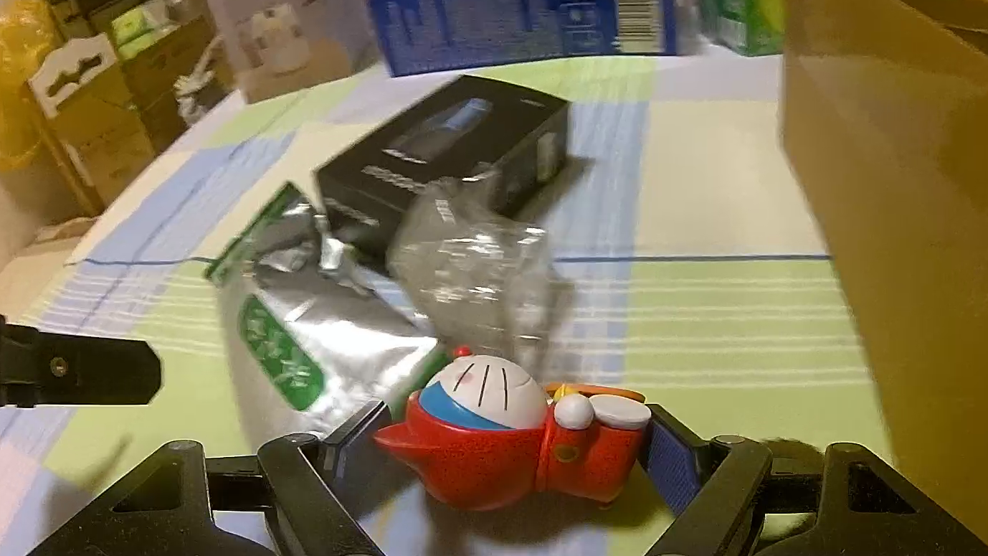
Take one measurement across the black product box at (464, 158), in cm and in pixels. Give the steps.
Actual size ~ 14.5 cm
Edge pixels: (335, 234), (565, 100)
Size in pixels = sqrt((565 - 335)**2 + (234 - 100)**2) = 266 px
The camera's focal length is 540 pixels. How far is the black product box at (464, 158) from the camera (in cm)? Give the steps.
Depth = focal length * actual size / size in pixels = 540 * 14.5 / 266 = 29.4 cm
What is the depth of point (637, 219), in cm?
27.2
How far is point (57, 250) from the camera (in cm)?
102.6
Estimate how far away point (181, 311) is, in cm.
28.3
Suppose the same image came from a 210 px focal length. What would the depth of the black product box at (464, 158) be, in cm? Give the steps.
Depth = focal length * actual size / size in pixels = 210 * 14.5 / 266 = 11.4 cm
